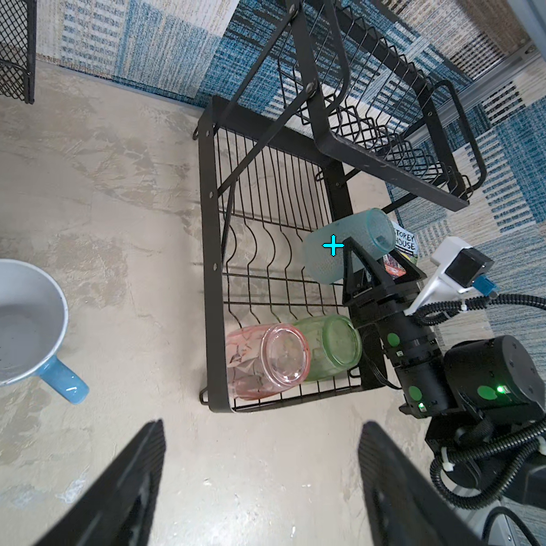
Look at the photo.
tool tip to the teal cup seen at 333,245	35.6 centimeters
